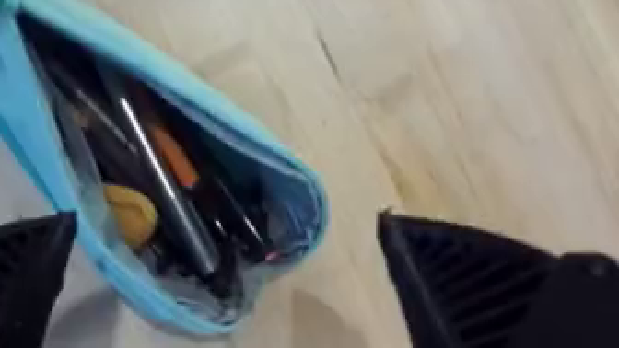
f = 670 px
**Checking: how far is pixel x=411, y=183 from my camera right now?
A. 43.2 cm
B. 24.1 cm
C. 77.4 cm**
A

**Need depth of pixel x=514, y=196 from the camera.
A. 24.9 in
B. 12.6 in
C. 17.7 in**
C

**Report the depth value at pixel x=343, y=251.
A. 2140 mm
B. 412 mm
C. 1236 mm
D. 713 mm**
B

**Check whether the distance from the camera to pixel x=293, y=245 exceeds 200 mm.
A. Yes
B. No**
A

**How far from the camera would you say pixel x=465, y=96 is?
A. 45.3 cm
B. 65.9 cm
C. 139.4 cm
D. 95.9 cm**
A

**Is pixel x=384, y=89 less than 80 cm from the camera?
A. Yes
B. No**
A

